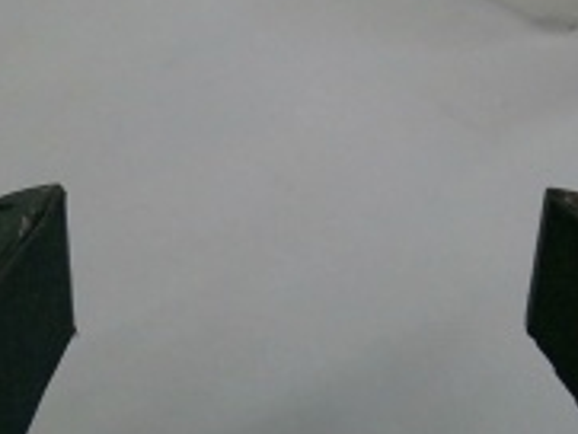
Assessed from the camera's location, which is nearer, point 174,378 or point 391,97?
point 174,378

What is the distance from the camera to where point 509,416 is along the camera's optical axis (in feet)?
0.54

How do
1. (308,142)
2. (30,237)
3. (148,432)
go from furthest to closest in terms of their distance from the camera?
(308,142), (148,432), (30,237)

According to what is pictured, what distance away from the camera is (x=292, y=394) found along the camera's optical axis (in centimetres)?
16.8

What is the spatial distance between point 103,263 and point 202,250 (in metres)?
0.03

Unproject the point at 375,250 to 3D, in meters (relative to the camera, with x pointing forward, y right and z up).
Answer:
(0.196, 0.023, -0.009)

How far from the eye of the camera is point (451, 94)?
0.24 meters

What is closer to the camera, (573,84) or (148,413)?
(148,413)

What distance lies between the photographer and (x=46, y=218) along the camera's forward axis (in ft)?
0.30

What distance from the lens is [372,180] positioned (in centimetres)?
21.3

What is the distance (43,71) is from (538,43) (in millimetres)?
181

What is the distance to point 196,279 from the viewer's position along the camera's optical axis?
189 mm

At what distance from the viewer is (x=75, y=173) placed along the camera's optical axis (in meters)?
0.21

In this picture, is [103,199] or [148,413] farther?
[103,199]

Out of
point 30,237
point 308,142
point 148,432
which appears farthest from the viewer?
point 308,142

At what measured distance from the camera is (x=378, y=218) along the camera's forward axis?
20.3 cm

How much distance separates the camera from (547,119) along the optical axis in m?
0.23

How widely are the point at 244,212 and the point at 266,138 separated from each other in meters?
0.03

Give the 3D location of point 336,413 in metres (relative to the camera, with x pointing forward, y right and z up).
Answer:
(0.165, 0.011, -0.046)

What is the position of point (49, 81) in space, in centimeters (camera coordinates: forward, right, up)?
(24.3, -8.7, 4.9)

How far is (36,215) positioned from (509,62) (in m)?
0.20

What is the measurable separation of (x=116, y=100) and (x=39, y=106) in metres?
0.03

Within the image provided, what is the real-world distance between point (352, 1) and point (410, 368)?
0.16m
